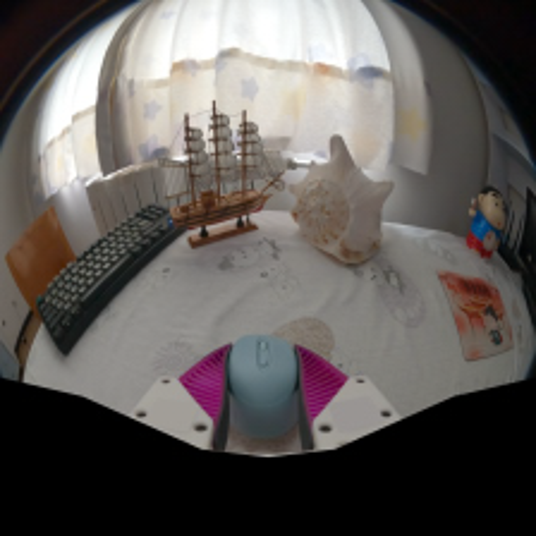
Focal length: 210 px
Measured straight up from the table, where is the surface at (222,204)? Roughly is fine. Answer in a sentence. It's 67 mm up.
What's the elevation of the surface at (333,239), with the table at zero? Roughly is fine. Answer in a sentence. It's 27 mm up.
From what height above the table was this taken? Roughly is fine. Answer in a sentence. It's 193 mm up.
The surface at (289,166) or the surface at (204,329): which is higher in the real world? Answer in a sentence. The surface at (289,166) is higher.
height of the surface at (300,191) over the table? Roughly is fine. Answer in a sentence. It's 79 mm up.
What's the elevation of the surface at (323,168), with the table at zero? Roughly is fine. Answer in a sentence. Its height is 124 mm.
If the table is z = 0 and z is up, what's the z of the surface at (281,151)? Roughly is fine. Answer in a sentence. It's 109 mm up.
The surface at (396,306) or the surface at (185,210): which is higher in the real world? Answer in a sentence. The surface at (185,210) is higher.
